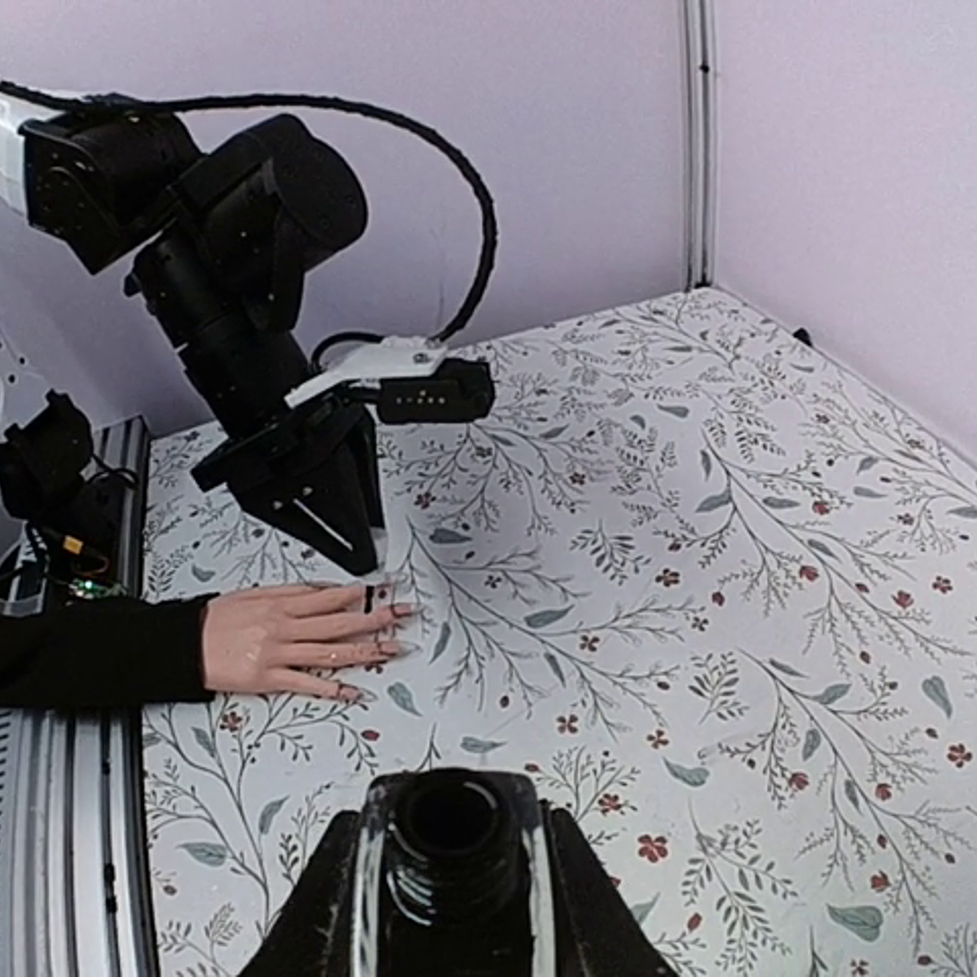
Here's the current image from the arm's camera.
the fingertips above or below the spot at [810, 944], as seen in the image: Above
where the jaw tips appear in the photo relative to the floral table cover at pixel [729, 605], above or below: Below
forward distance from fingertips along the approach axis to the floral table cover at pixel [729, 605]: 29.7 cm
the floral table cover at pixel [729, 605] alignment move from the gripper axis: Right: 19.3 cm / down: 17.2 cm
